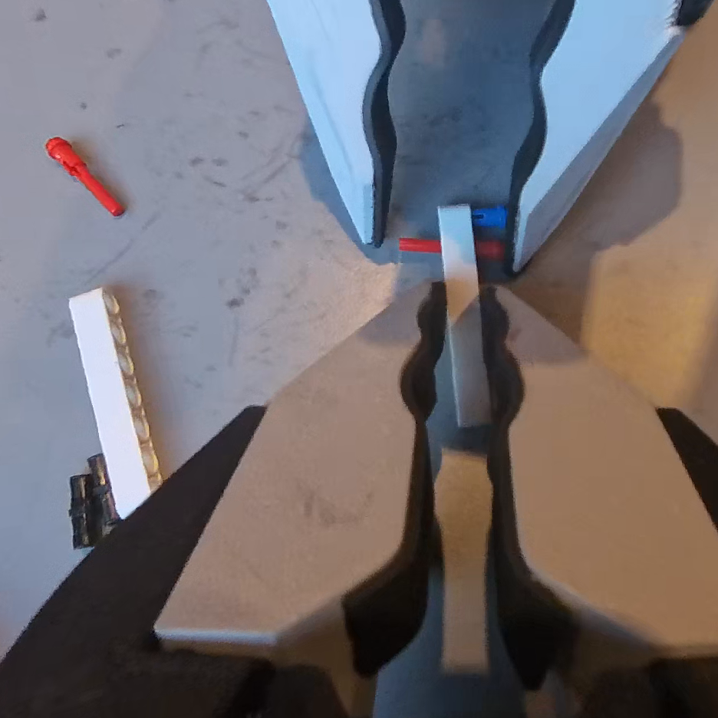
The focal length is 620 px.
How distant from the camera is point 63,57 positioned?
18.7 centimetres

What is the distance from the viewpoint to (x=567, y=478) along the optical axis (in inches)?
3.11

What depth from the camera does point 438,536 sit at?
14.0 cm

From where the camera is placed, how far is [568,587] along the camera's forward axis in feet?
0.215

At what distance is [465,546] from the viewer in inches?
5.46

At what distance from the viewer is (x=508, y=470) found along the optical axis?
8.3 cm

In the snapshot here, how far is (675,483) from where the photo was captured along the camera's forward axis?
0.247 feet

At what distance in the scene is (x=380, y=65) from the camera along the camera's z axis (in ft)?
0.383

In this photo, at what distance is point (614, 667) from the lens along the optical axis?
60 millimetres
